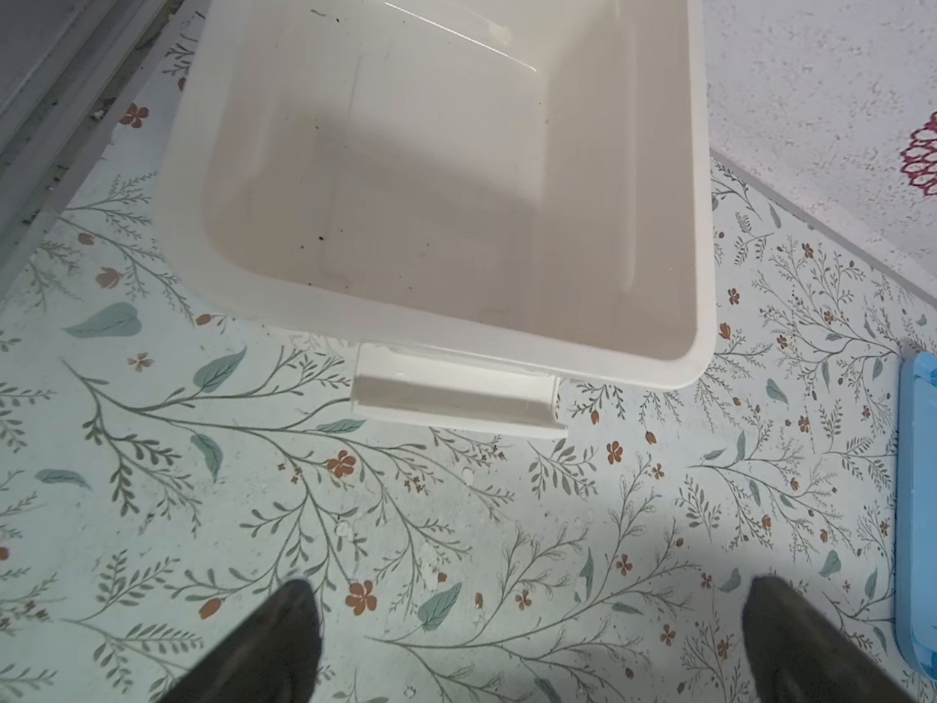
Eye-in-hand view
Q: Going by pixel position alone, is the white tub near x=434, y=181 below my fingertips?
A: No.
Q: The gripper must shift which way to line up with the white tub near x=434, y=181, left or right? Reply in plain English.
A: From the hand's current position, the white tub near x=434, y=181 is to the left.
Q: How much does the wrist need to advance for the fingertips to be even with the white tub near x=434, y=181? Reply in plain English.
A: The approach-axis offset between the TCP and the white tub near x=434, y=181 is 34.1 cm.
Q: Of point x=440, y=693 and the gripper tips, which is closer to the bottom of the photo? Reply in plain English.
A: Point x=440, y=693 is closer to the bottom edge than the gripper tips.
